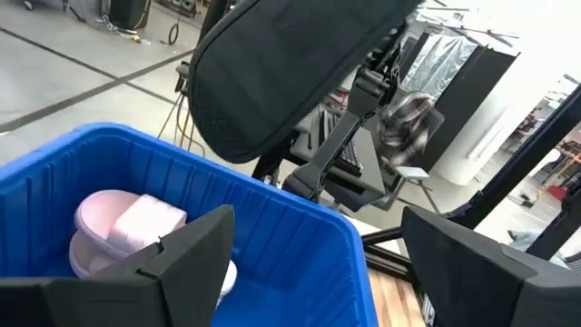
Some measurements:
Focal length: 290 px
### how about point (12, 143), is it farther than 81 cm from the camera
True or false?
True.

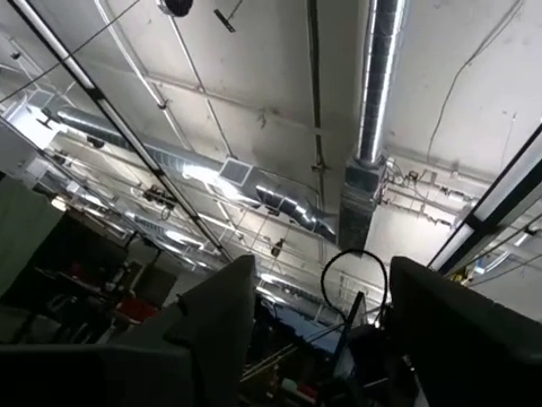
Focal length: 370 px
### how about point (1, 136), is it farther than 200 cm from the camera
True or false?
True.

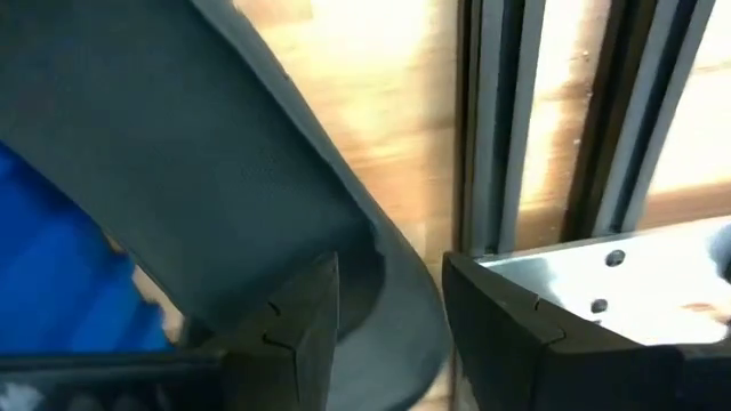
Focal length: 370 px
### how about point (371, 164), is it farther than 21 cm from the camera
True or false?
False.

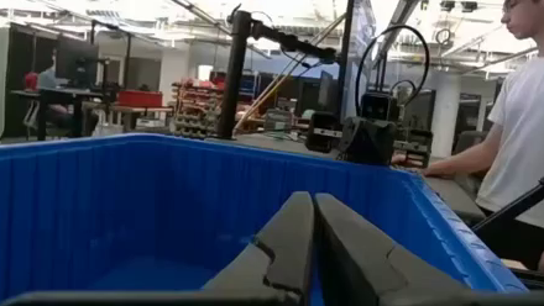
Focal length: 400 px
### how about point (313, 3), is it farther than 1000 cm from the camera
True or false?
False.

